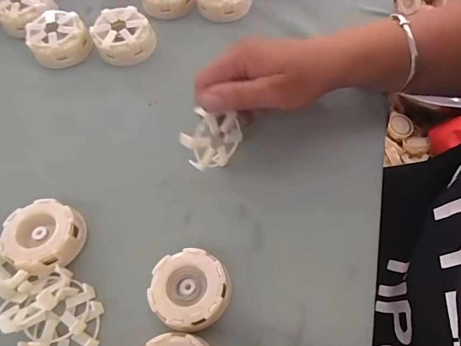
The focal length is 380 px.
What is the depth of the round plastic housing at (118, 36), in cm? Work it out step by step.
Endpoints: (90, 35), (156, 35)
Actual size ≈ 7.2 cm
Apparent size = 156 - 90 = 66 px
Distance from the camera = focal length * actual size / apparent size = 380 * 7.2 / 66 = 41.5 cm
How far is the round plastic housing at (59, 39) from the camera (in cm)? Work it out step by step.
Endpoints: (25, 40), (92, 40)
Actual size ≈ 7.3 cm
Apparent size = 92 - 25 = 67 px
Distance from the camera = focal length * actual size / apparent size = 380 * 7.3 / 67 = 41.4 cm
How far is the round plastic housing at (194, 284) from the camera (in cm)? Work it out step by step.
Endpoints: (190, 247), (190, 332)
Actual size ≈ 6.8 cm
Apparent size = 332 - 247 = 85 px
Distance from the camera = focal length * actual size / apparent size = 380 * 6.8 / 85 = 30.4 cm
